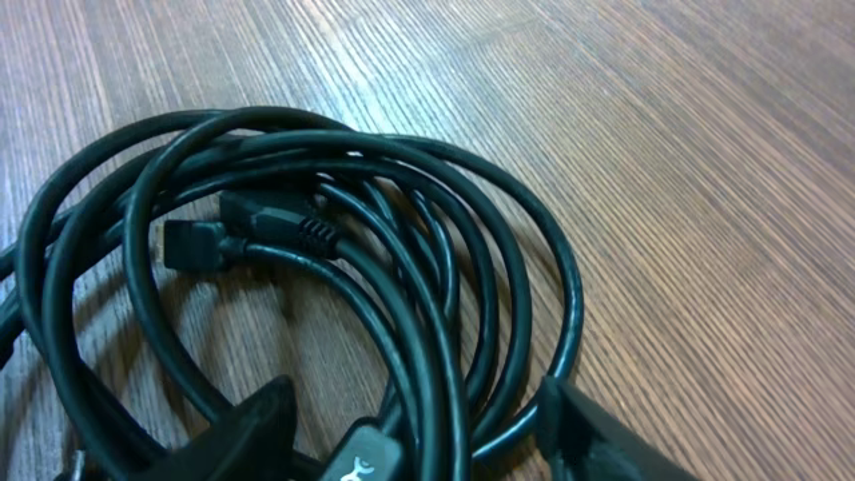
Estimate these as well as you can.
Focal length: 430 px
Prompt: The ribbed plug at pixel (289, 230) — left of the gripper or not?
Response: Yes

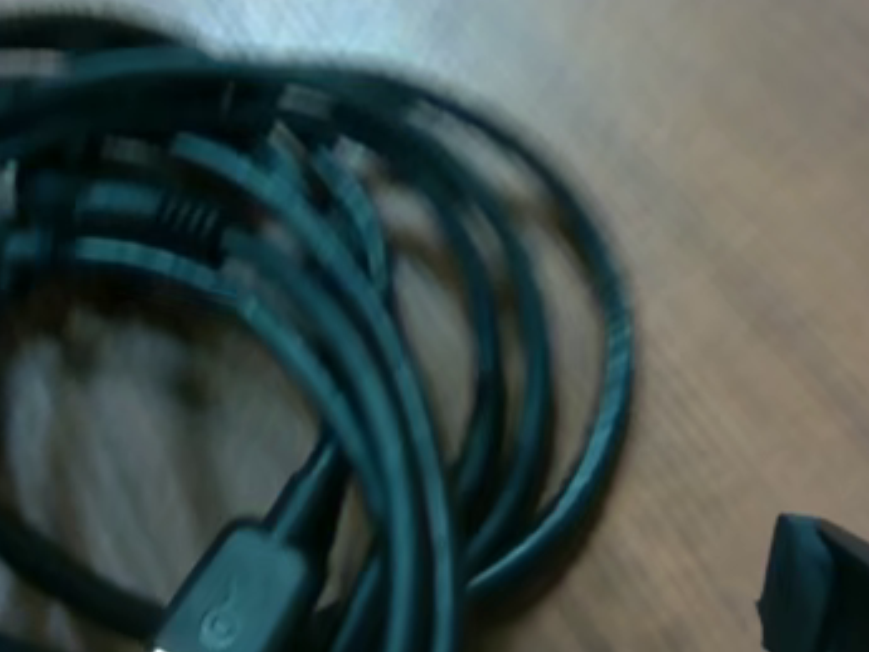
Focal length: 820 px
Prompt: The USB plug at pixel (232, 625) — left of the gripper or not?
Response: Yes

